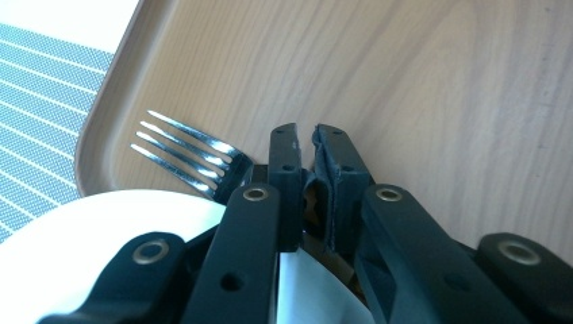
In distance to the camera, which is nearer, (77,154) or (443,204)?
(443,204)

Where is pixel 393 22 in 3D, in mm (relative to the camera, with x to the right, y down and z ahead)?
(43, -56, 116)

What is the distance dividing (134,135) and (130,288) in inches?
4.32

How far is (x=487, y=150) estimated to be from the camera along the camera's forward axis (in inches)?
3.86

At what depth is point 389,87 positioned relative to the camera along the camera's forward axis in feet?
0.367

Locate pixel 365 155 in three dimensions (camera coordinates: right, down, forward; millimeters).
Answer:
(29, -2, 110)

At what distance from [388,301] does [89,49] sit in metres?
0.203

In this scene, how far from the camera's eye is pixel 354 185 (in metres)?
0.079

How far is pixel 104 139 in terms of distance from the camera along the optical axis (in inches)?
5.71

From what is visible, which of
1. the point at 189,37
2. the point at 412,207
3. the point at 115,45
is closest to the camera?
the point at 412,207

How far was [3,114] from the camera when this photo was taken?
7.35 inches

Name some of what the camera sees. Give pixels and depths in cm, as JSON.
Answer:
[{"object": "fork", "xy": [196, 158], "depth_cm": 13.1}]

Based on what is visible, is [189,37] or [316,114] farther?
[189,37]

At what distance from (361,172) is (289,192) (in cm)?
2.0

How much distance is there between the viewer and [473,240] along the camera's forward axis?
0.310 feet

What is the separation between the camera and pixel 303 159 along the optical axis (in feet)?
0.350

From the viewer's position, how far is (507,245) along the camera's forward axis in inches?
2.38

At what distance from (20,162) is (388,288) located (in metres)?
0.212
